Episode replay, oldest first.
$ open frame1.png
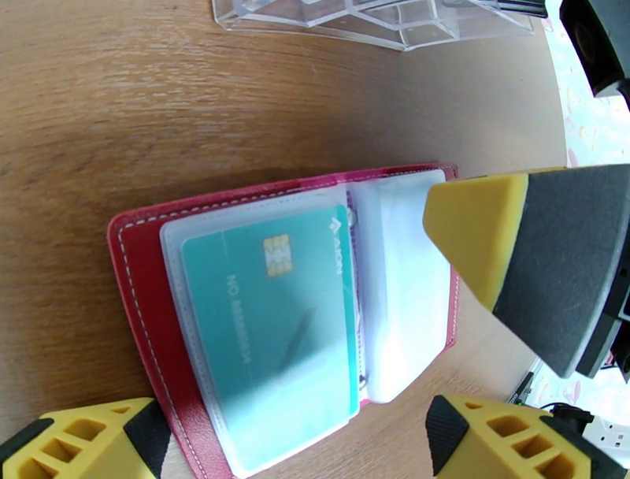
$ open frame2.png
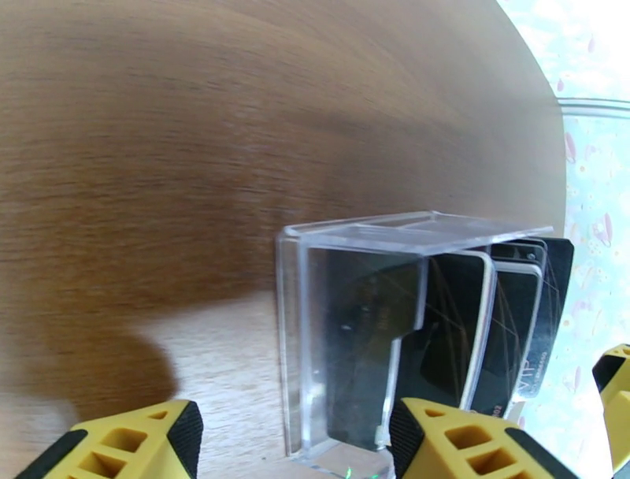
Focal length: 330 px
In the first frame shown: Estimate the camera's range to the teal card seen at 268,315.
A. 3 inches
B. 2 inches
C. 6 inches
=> A.
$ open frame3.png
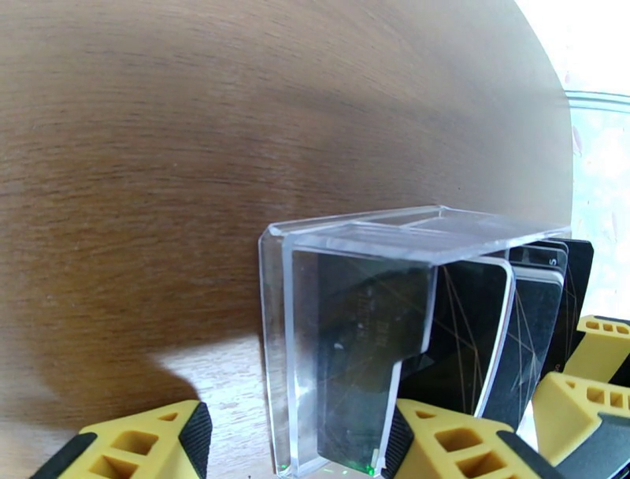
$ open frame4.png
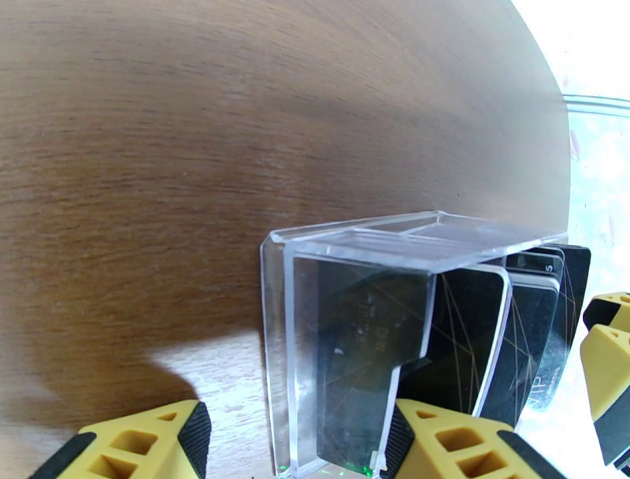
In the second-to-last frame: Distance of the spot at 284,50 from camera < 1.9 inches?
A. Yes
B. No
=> B.
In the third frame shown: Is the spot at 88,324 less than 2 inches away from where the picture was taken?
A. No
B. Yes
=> A.
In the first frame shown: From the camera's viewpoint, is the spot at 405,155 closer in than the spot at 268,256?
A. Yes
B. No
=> B.
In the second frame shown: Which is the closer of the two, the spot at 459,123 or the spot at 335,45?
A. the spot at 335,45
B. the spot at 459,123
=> A.
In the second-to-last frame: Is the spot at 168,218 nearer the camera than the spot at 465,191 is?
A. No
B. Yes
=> B.
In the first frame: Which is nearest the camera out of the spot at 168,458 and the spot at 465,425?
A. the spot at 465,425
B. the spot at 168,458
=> A.
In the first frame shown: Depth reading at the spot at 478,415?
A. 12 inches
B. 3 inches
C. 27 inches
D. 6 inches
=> B.
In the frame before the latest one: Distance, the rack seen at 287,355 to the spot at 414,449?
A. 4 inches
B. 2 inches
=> B.
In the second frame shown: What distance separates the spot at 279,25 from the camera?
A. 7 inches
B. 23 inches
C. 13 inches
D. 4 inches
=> D.
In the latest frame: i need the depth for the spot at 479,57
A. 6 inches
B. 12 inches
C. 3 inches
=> A.
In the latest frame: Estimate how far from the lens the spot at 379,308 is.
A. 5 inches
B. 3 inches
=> B.
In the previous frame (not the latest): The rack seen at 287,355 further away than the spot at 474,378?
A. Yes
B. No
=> A.
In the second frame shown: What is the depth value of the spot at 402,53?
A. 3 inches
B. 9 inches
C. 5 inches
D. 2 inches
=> C.
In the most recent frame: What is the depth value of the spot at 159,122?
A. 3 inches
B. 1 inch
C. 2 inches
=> A.
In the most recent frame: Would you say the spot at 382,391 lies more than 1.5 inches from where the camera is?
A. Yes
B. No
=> A.
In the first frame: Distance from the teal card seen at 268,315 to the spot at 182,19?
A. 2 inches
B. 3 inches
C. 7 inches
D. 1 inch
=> B.
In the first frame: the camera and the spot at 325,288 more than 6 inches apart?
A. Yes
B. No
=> B.
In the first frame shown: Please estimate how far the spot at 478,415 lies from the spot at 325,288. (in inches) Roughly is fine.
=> 2 inches
